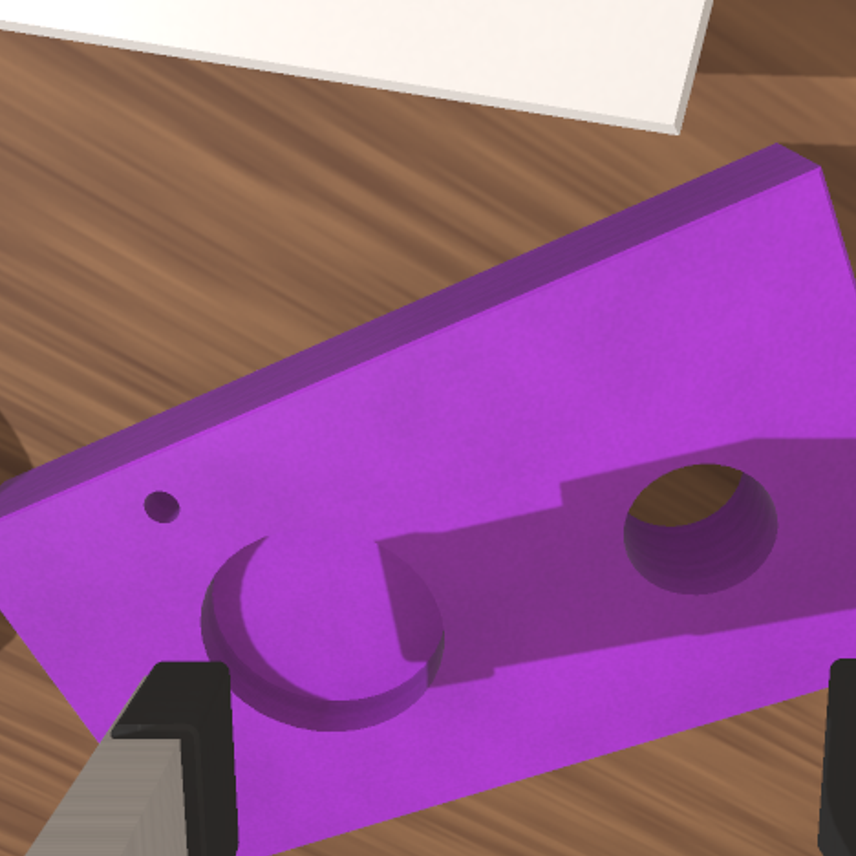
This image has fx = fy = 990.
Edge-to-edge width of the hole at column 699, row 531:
22 mm
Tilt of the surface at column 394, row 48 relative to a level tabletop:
0 degrees
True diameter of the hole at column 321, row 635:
39 mm
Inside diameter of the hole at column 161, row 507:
6 mm
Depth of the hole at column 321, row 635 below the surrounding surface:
8 mm
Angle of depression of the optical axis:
66 degrees
